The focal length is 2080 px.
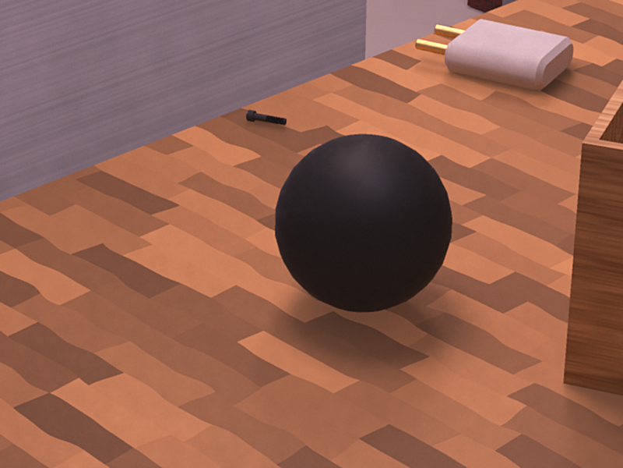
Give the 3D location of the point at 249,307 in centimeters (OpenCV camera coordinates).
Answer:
(-2.1, 2.5, 71.6)

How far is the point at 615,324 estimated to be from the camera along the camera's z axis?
65.8cm

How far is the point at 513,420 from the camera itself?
2.148ft

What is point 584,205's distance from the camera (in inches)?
25.33

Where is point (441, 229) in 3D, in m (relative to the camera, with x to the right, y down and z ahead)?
(0.043, -0.001, 0.691)

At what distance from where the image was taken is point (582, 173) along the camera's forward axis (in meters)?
0.639

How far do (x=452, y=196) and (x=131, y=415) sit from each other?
18.9 centimetres

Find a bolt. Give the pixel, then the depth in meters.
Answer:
[264, 118], 0.846 meters

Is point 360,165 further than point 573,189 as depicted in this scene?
No

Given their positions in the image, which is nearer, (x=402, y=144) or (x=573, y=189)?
(x=402, y=144)

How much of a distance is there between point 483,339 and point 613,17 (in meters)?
0.300

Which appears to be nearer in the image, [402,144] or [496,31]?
[402,144]

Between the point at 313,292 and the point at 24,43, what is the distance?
1.124ft

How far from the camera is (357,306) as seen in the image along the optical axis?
69.5 centimetres

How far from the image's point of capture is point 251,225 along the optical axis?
769 millimetres

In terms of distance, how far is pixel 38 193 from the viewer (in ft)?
2.594

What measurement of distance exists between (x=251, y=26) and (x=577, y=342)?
472mm

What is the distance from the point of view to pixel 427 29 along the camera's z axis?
2711 millimetres
